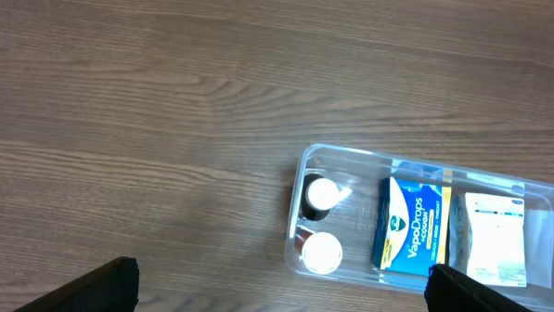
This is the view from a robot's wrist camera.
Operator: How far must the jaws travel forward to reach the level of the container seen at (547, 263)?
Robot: Approximately 19.1 centimeters.
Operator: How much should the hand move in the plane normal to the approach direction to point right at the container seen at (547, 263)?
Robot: Go 30.8 centimeters right and 17.8 centimeters down.
